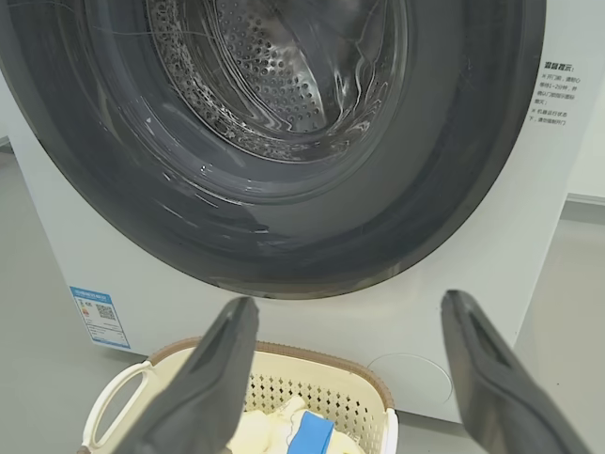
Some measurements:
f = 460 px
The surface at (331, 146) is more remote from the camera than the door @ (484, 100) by 0.149m.
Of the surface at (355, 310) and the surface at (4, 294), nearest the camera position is the surface at (355, 310).
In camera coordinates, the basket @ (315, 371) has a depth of 0.542m.
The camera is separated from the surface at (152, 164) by 0.504m.
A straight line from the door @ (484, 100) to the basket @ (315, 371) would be 0.356m long.
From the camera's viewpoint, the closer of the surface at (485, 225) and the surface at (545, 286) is the surface at (485, 225).
